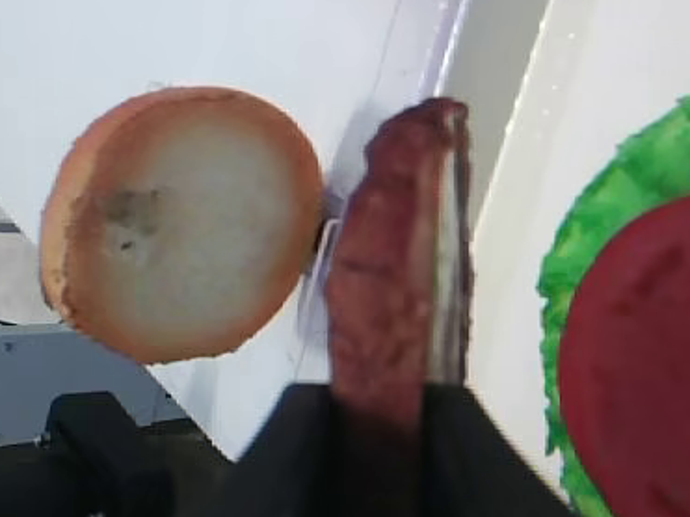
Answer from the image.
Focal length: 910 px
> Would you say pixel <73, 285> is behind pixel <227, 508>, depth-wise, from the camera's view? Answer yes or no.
Yes
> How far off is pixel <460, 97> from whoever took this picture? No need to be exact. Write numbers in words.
Twenty-six centimetres
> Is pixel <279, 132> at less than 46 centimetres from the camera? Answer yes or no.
Yes
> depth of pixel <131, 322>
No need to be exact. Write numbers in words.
Twenty-nine centimetres
